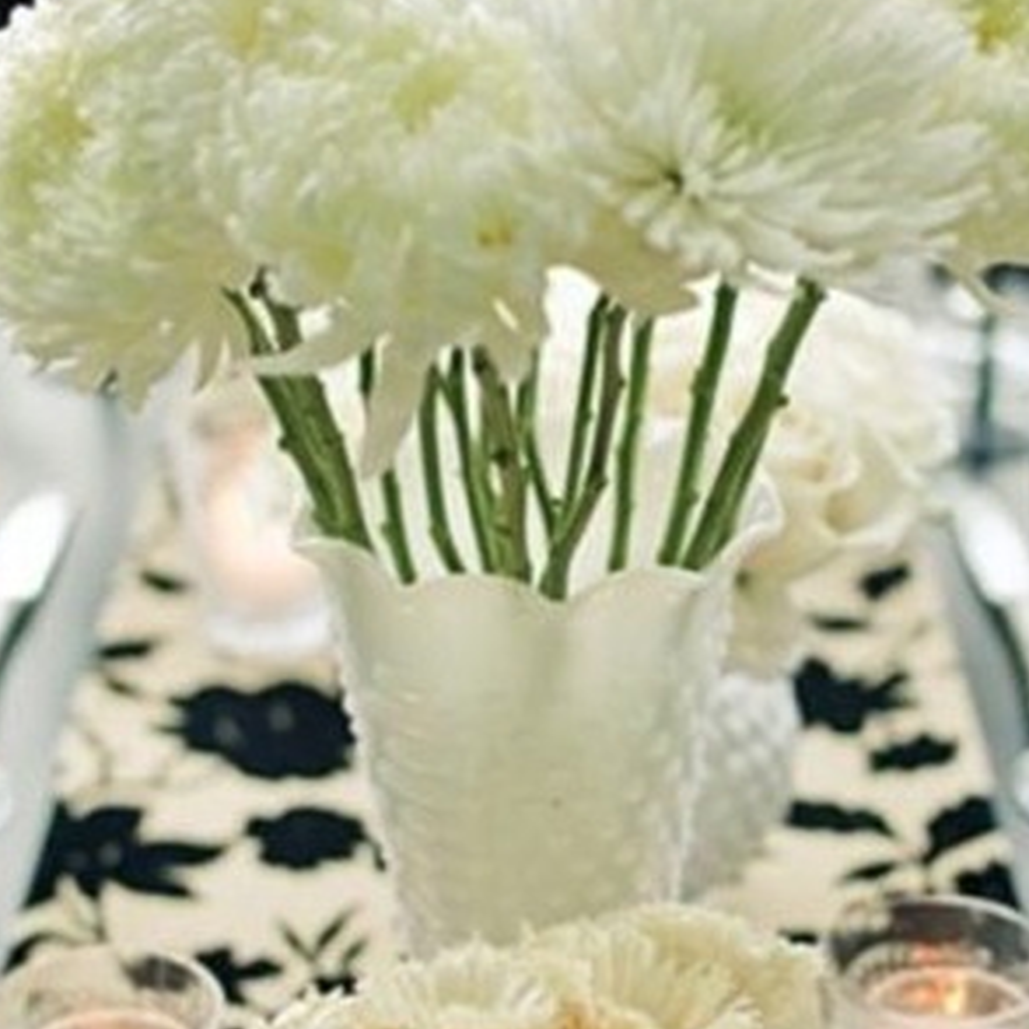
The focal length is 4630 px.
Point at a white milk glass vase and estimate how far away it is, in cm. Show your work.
Pixel: (530, 733)
Edge pixels: (386, 852), (771, 519)
Apparent span = √((771 − 386)² + (852 − 519)²) = 509 px
Physical span ≈ 12.5 cm
Distance = focal length × physical span / apparent span = 4630 × 12.5 / 509 = 113.7 cm
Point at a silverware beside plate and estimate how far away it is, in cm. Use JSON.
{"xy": [1023, 610], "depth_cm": 153.9}
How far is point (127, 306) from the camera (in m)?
1.03
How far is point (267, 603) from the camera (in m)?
1.53
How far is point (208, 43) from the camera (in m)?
0.99
